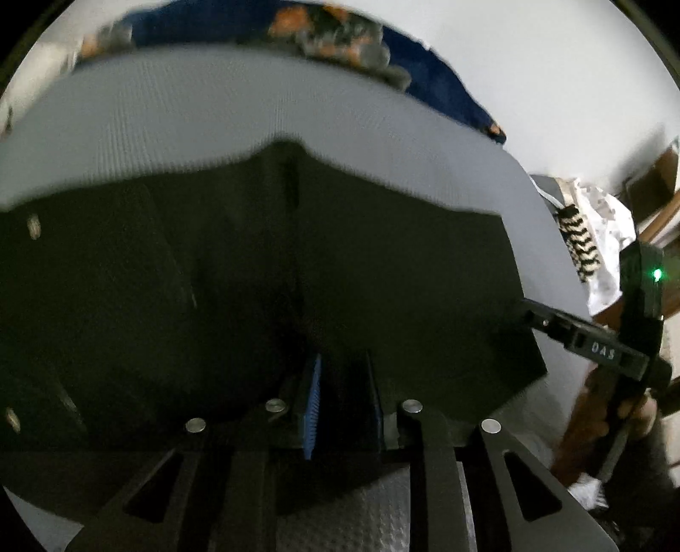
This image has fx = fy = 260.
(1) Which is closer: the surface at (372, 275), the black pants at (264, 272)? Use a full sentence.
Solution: In the comparison between the surface at (372, 275) and the black pants at (264, 272), the closer to the camera is the black pants at (264, 272).
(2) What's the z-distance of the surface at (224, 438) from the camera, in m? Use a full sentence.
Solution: The surface at (224, 438) is at a depth of 0.063 m.
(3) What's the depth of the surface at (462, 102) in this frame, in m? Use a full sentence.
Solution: The distance between the lens and the surface at (462, 102) is 0.434 m.
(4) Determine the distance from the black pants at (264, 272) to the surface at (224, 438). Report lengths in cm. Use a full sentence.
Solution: The actual distance between the black pants at (264, 272) and the surface at (224, 438) is close to 10.7 cm.
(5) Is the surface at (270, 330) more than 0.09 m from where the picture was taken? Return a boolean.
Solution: true
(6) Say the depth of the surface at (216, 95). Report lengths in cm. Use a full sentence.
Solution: Looking through the camera, the surface at (216, 95) is about 21.0 cm away.
